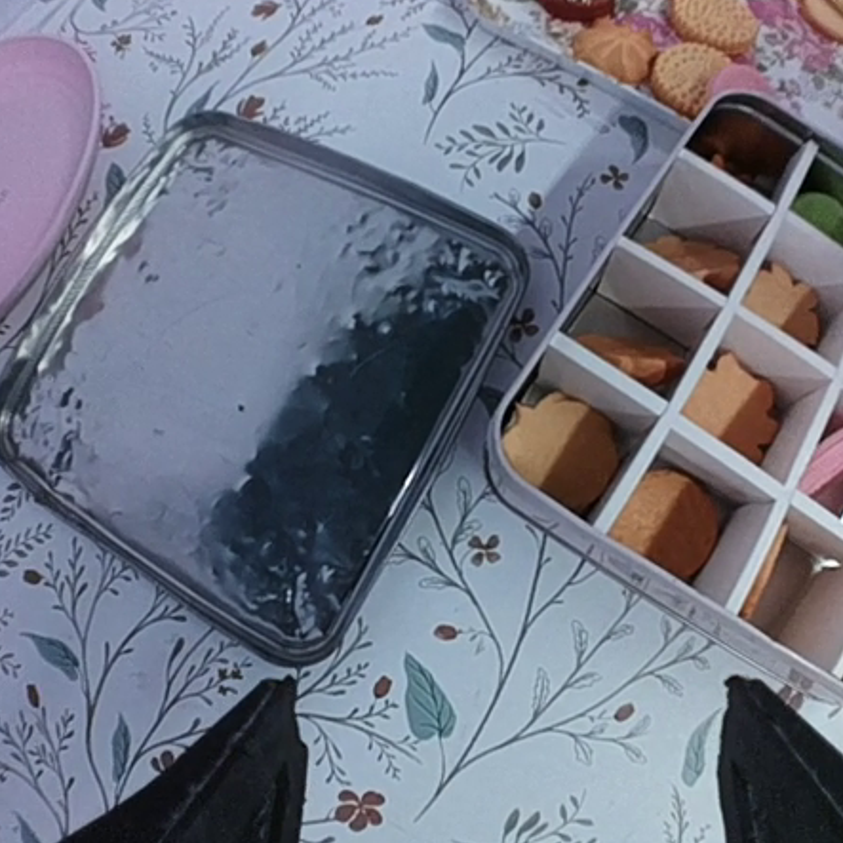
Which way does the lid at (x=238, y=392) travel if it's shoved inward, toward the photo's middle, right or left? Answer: right
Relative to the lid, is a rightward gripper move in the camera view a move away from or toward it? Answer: away from
